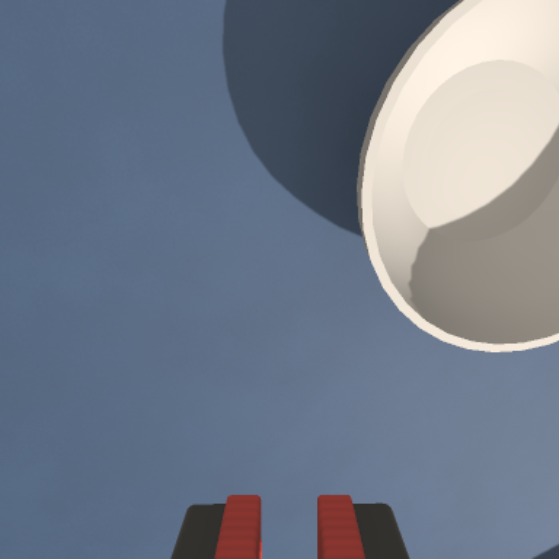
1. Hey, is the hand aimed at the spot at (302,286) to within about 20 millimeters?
Nope
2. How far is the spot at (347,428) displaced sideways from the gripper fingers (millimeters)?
Right: 25 millimeters
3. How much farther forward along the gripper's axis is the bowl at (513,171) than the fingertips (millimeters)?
111 millimeters
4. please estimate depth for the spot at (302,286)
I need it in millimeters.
212 millimeters
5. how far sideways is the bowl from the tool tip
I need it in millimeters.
Right: 81 millimeters
